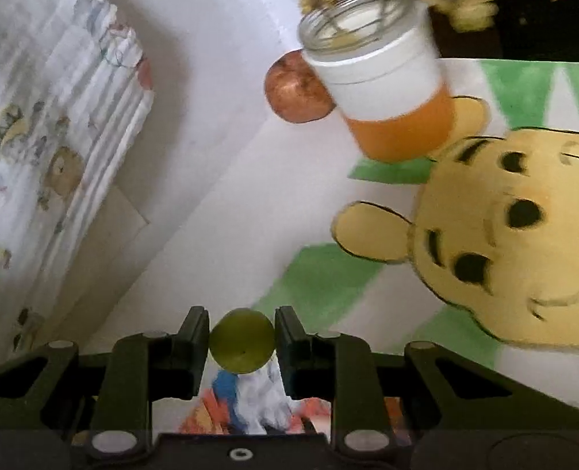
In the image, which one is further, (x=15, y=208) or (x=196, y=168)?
(x=196, y=168)

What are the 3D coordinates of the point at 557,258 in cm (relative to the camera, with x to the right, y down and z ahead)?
(14.4, 1.4, 19.8)

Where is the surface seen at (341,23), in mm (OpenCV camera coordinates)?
(35, -130, 243)

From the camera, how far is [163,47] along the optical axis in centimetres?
31.8

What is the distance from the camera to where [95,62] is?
251 millimetres

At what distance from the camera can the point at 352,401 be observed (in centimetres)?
7.2

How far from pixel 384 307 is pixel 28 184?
22.8 centimetres

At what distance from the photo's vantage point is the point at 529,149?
24.4cm

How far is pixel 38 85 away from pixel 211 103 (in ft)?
0.55

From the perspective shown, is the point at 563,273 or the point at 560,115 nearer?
the point at 563,273

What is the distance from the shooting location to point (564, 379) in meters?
0.16

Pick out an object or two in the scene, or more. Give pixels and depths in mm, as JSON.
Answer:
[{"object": "apple", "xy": [294, 95], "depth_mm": 346}]

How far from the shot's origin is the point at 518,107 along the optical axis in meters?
0.27

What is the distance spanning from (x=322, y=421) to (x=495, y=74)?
0.894 feet

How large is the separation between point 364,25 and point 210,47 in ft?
0.56

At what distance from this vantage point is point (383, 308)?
23.3cm

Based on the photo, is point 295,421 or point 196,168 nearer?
point 295,421

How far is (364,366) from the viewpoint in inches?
3.34
